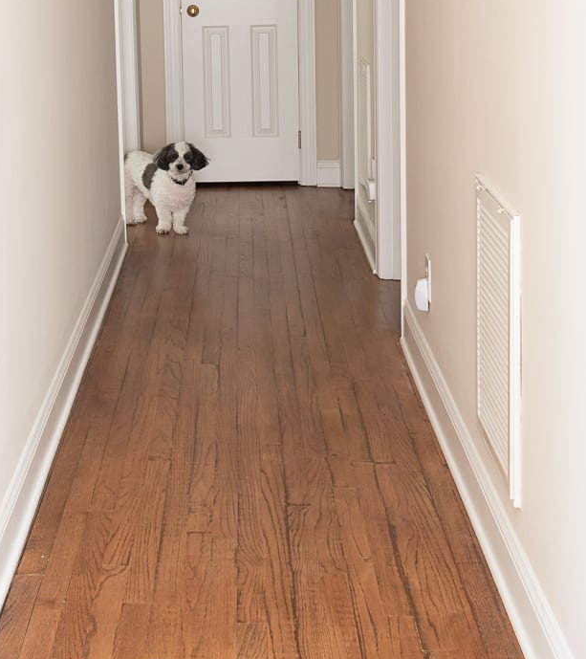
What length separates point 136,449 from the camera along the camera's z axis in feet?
12.0

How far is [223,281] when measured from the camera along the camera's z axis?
5.44 m

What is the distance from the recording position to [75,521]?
3.21 meters

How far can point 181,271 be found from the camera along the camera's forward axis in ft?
18.5

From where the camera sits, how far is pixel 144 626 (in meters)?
2.71

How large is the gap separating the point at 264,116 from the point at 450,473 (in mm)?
4236

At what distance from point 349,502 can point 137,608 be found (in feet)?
2.32

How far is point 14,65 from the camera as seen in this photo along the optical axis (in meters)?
3.19

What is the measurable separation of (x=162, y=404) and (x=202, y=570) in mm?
1126

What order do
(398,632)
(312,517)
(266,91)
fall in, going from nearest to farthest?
(398,632)
(312,517)
(266,91)

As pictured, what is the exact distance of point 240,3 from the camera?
7.23 m

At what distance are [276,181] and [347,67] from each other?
826mm

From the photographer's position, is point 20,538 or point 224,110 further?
point 224,110

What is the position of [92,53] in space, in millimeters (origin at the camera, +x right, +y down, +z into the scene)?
(-726, -1001, 4869)

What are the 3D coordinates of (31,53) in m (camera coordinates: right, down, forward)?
(-0.67, -0.71, 3.45)

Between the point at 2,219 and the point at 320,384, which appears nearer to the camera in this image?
the point at 2,219

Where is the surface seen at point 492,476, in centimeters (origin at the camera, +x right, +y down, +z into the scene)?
(43, 32, 306)

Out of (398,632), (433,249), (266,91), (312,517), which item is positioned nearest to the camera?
(398,632)

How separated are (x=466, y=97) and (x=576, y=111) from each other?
1.06 metres

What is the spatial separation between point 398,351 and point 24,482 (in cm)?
164

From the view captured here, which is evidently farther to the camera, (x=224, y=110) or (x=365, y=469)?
(x=224, y=110)

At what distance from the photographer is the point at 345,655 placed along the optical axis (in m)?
2.61

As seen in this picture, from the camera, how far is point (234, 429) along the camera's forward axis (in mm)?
3798
